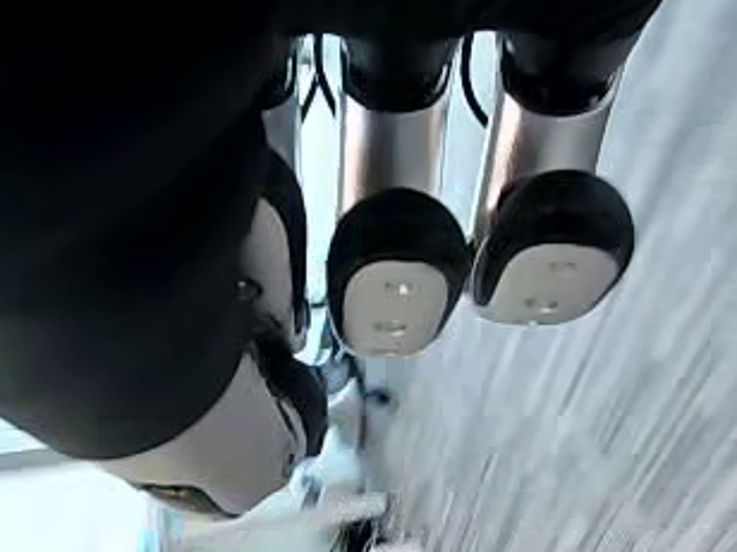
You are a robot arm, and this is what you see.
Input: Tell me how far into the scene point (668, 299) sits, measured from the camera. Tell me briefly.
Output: Point (668, 299) appears at a camera distance of 131.2 centimeters.
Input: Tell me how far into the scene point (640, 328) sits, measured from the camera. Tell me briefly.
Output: Point (640, 328) appears at a camera distance of 139.4 centimeters.
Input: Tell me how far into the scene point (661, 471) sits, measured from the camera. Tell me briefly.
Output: Point (661, 471) appears at a camera distance of 137.0 centimeters.
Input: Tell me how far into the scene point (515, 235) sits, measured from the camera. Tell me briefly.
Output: Point (515, 235) appears at a camera distance of 13.0 centimeters.
